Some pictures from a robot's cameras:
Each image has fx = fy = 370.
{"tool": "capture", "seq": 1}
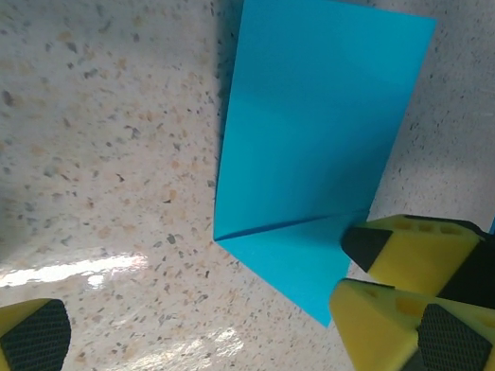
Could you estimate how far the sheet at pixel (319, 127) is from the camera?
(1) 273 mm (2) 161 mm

2

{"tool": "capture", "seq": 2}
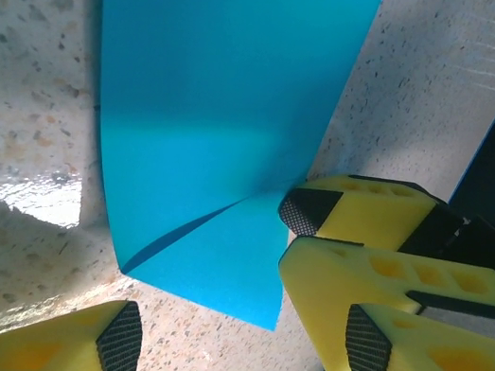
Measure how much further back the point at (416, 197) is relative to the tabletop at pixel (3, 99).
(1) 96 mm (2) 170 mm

1

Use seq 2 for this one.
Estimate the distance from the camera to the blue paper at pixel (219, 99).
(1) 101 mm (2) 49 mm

1

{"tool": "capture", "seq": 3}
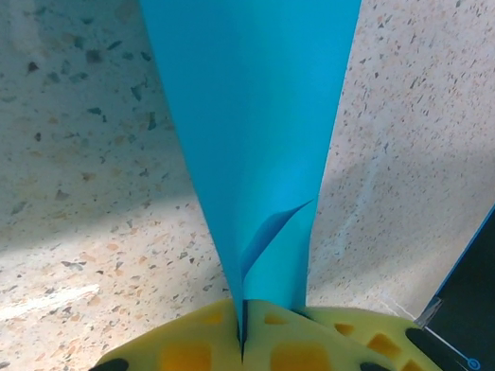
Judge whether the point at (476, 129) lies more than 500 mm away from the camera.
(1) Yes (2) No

2

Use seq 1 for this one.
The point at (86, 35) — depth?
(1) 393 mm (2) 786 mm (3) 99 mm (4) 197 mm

3

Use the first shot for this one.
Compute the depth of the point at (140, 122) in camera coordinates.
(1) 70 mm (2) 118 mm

2

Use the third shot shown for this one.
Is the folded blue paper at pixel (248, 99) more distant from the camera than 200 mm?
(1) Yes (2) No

2

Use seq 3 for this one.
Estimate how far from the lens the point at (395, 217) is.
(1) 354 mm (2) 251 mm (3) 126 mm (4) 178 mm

2

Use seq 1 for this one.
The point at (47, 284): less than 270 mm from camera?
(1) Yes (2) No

1

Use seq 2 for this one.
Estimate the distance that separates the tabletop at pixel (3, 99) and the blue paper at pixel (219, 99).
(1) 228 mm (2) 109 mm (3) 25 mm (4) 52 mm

4

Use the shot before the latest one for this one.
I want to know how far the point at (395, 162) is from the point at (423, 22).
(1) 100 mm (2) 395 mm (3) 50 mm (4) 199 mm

1

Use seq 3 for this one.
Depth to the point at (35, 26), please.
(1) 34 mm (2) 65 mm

2

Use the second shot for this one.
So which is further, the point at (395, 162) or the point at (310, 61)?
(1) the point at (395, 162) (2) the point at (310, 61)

1

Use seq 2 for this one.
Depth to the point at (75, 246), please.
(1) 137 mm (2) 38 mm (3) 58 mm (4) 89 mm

4

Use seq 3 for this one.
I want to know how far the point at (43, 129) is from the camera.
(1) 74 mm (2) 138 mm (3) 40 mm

1

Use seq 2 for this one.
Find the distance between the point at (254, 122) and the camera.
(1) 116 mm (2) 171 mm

1

